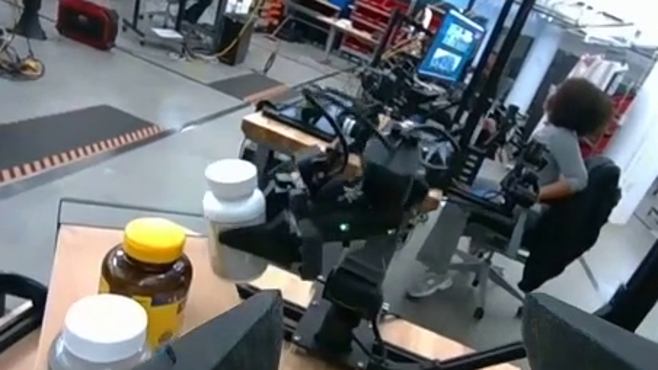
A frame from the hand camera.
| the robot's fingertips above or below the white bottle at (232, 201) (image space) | below |
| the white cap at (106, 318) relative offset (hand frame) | 7.4 inches to the left, then 4.2 inches down, then 7.1 inches forward |
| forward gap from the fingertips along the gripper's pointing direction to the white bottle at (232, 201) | 14.7 inches |
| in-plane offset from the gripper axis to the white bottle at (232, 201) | 6.1 inches to the left, then 3.2 inches down |
